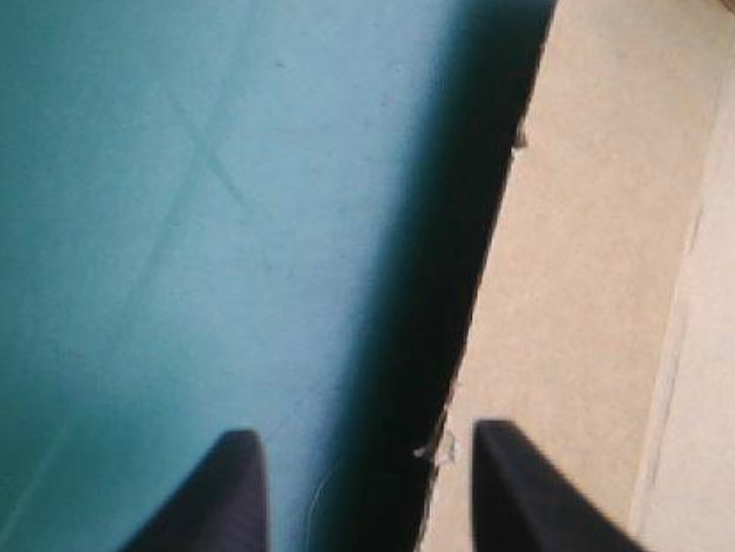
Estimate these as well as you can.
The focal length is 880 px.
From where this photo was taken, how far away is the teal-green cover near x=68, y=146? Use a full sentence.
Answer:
The teal-green cover near x=68, y=146 has a depth from the camera of 0.227 meters.
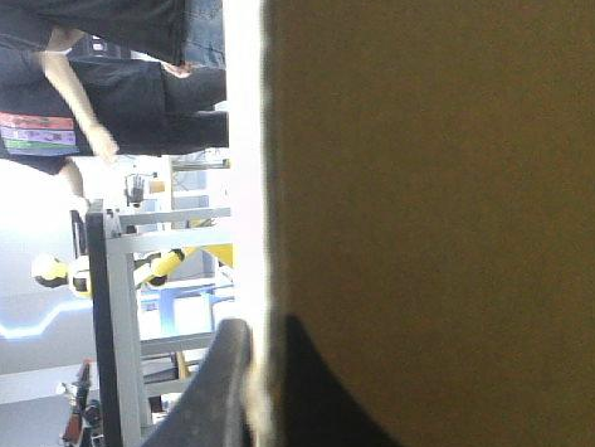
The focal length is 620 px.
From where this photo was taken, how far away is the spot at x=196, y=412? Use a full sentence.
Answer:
The spot at x=196, y=412 has a depth from the camera of 0.084 meters.
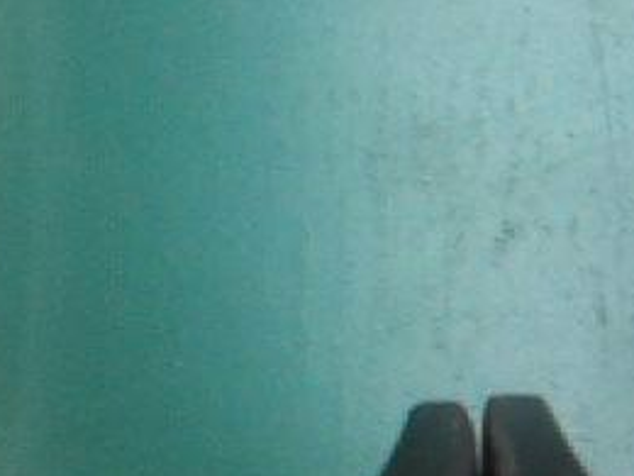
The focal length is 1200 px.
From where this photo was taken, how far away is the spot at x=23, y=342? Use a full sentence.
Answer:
The spot at x=23, y=342 has a depth from the camera of 0.308 meters.
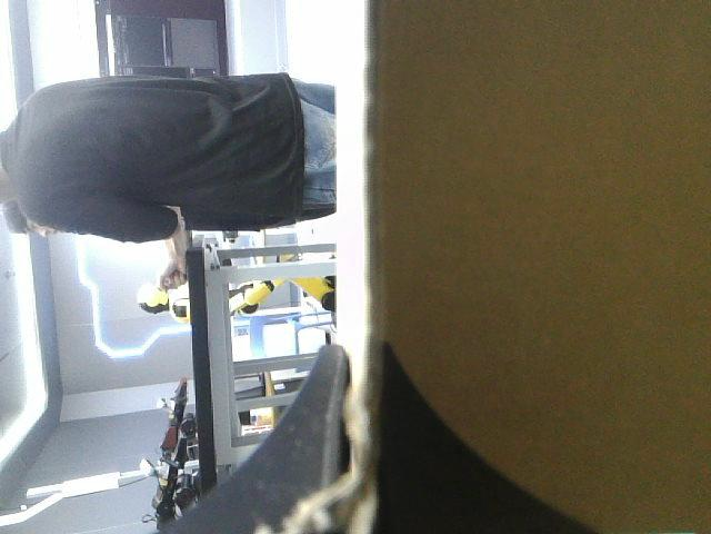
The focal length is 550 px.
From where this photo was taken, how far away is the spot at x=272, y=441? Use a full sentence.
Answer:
The spot at x=272, y=441 has a depth from the camera of 0.080 meters.
